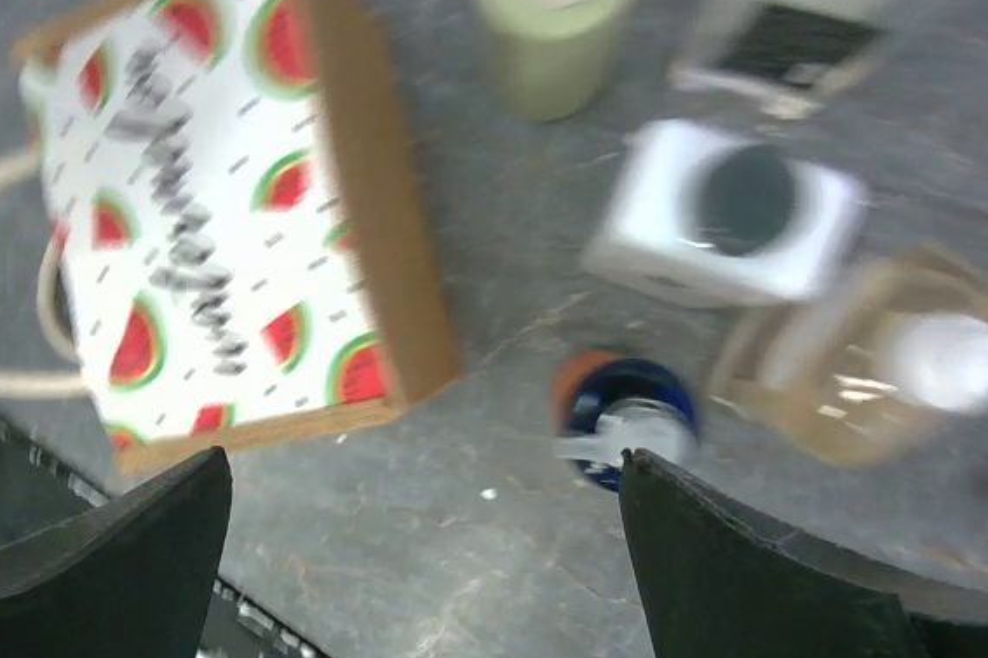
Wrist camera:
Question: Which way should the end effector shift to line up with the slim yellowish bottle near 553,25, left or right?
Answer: My answer: right.

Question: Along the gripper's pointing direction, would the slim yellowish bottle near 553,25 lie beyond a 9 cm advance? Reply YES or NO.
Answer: YES

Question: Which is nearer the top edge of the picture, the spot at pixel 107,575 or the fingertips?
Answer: The fingertips are nearer the top of the picture than the spot at pixel 107,575.

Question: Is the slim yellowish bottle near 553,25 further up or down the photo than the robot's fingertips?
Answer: In the photo, the slim yellowish bottle near 553,25 appears further up.

